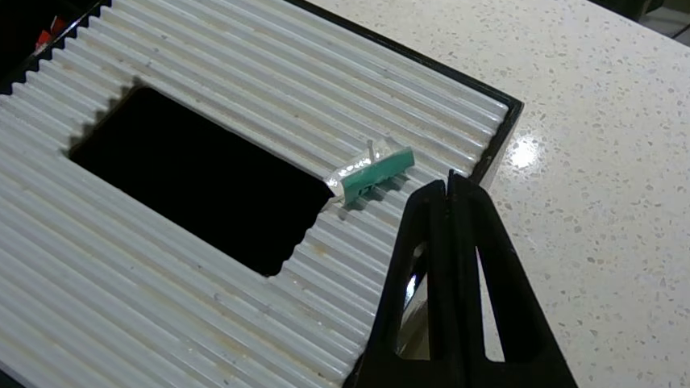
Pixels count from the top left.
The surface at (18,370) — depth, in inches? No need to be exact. 5 in
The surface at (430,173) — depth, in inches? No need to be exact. 5 in
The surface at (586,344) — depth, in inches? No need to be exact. 10 in
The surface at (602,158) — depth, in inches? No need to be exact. 12 in
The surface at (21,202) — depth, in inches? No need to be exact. 6 in
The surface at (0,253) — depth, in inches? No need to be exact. 5 in
